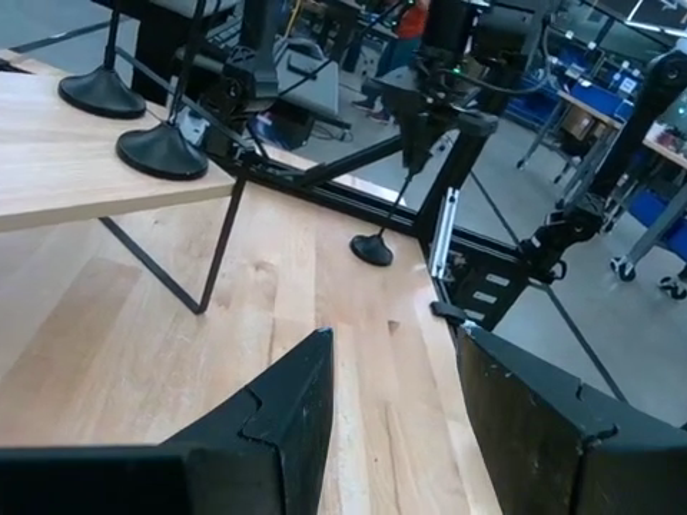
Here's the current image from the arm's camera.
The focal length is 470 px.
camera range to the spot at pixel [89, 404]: 337mm
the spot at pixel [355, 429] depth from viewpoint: 413mm
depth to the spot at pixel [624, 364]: 2589mm
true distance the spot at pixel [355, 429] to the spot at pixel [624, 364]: 2733mm
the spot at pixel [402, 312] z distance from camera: 597mm
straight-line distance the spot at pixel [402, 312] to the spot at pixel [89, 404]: 371mm
